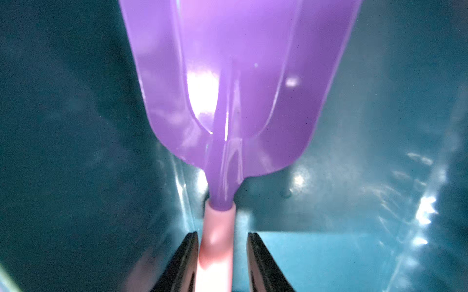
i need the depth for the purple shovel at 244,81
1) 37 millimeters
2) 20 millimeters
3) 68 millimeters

3) 68 millimeters

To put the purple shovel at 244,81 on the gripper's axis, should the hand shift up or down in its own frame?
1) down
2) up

2) up

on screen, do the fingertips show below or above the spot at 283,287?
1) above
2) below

1) above

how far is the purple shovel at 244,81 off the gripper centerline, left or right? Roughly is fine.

7 millimeters to the right.

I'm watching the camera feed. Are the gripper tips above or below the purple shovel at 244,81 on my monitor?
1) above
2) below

2) below

